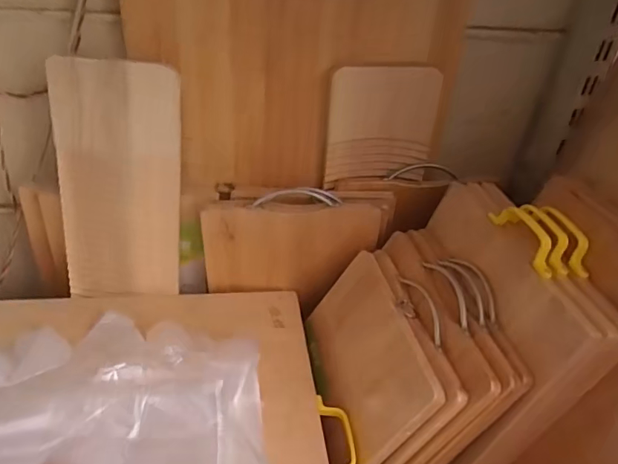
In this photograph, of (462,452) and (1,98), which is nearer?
(462,452)

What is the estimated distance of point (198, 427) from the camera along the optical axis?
497mm

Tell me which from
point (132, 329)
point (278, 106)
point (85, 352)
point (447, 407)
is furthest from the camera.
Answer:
point (278, 106)

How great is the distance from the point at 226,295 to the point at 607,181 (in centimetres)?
56.6

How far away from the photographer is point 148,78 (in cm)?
61.8

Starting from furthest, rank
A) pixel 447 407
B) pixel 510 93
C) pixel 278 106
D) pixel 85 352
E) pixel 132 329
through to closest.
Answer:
pixel 510 93
pixel 278 106
pixel 132 329
pixel 85 352
pixel 447 407

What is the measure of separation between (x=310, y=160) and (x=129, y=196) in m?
0.27

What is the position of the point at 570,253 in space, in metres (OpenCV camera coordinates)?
(0.296, 0.024, 0.554)

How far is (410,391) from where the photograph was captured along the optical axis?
1.804 ft

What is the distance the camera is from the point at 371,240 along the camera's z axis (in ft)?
2.36

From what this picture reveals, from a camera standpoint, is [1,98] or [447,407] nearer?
[447,407]

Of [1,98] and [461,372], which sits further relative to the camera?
[1,98]

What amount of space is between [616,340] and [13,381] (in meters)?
0.66

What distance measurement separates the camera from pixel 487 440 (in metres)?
0.56

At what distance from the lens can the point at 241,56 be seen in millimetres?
668

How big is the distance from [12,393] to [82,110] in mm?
343

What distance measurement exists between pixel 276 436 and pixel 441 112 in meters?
0.50

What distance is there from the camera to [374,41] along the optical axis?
26.51 inches

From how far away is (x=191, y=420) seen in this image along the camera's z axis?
1.651 ft

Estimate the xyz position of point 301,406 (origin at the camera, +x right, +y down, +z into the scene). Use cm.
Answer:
(-1.0, 21.5, 60.6)

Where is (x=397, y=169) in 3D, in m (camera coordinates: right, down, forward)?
(0.142, -0.099, 0.782)

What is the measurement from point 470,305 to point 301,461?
265 millimetres

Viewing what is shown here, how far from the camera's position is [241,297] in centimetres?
76.2
